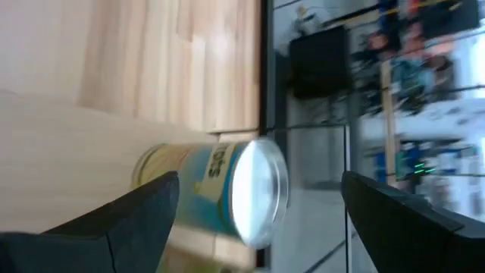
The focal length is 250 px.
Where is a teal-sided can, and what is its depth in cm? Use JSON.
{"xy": [233, 174], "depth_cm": 13.6}
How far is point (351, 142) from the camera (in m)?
2.713
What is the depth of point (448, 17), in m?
2.144
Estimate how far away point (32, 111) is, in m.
0.147
